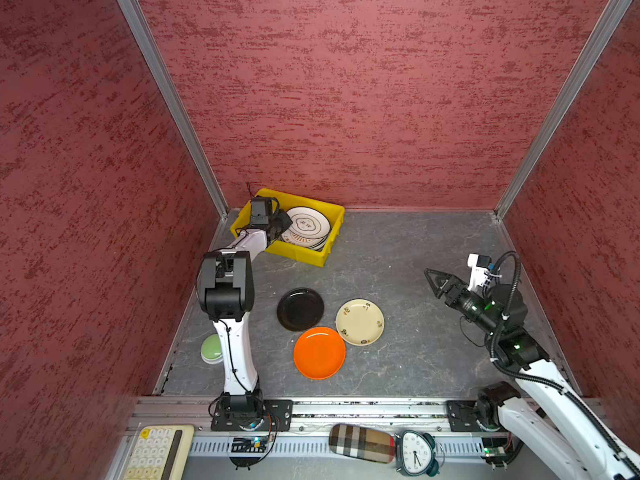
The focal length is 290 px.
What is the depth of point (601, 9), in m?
0.751
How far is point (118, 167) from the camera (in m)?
0.706
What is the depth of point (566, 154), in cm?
91.9
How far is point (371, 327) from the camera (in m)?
0.901
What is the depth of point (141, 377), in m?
0.780
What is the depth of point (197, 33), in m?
0.780
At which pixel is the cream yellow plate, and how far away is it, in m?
(361, 322), 0.916 m
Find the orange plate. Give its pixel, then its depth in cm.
(319, 353), 84.5 cm
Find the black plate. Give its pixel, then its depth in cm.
(300, 309), 92.5 cm
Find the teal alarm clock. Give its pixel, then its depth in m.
(415, 453), 0.669 m
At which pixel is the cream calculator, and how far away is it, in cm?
(160, 451), 68.1 cm
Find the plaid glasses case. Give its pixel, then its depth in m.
(371, 444), 0.686 m
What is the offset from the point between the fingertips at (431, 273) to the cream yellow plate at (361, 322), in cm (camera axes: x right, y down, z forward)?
-17.6, 17.4, 16.1
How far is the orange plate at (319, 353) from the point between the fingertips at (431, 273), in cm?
39.7
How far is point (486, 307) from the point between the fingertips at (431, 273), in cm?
17.6
